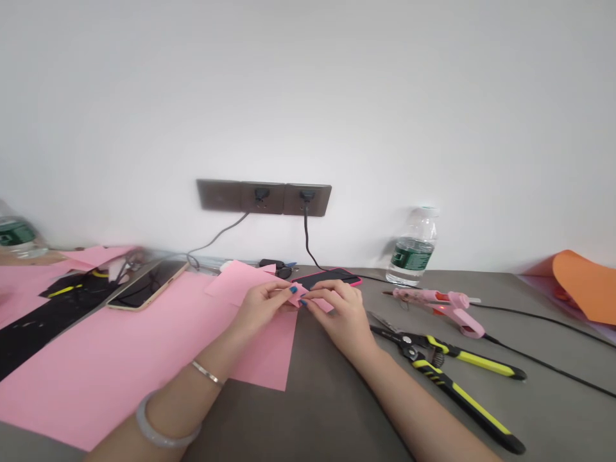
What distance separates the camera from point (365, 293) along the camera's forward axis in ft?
1.40

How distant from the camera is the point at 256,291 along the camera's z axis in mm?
309

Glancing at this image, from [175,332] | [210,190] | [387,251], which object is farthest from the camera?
[387,251]

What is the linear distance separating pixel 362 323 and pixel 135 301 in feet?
1.36

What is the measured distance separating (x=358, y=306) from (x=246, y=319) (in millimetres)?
162

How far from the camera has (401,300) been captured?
15.87 inches

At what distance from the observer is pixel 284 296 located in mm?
309

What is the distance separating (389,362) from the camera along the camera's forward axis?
0.898ft

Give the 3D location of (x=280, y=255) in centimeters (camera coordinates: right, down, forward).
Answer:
(-7.2, 8.1, 49.9)

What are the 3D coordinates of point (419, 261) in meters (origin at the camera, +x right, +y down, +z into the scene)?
(0.212, 0.079, 0.436)

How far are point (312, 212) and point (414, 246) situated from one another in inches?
8.52

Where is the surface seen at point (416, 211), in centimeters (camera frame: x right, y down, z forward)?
(20.2, -5.0, 42.9)

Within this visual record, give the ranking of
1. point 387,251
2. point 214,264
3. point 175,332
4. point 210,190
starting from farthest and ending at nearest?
point 387,251, point 214,264, point 210,190, point 175,332

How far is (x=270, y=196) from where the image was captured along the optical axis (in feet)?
1.25

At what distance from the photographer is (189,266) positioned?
1.376 ft

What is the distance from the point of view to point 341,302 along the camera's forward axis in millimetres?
291

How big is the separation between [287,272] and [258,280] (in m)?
0.08

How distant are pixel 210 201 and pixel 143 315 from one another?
29.3cm

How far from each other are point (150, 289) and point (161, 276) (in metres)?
0.05

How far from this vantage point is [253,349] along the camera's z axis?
262mm

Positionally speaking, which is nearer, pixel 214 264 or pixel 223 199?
pixel 223 199

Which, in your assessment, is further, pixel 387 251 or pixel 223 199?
pixel 387 251
